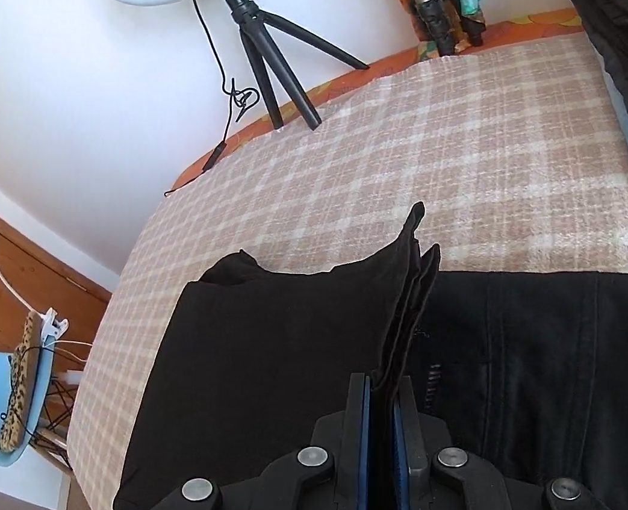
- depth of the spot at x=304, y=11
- roughly 16.2 inches
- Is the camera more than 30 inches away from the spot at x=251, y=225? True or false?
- false
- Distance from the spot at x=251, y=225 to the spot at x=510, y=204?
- roughly 9.9 inches
